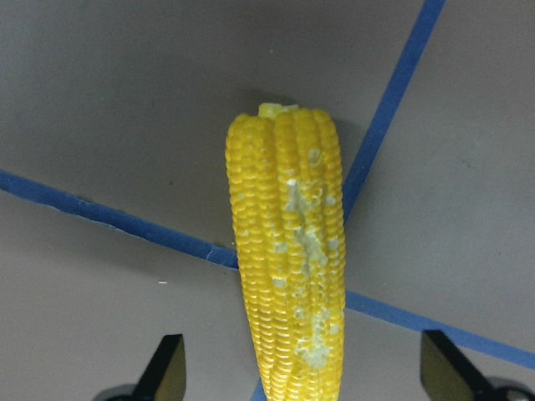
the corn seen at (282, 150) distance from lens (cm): 16
